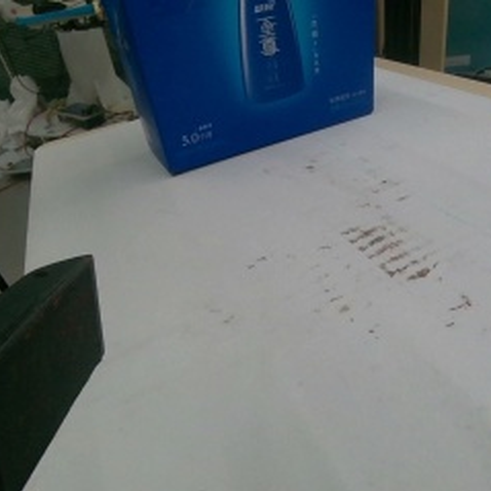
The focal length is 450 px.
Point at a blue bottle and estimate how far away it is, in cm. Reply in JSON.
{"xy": [270, 35], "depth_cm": 42.1}
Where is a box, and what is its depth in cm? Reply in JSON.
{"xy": [247, 68], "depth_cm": 42.8}
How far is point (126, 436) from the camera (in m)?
0.210
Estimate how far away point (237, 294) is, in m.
0.283
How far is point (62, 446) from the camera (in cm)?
21.0
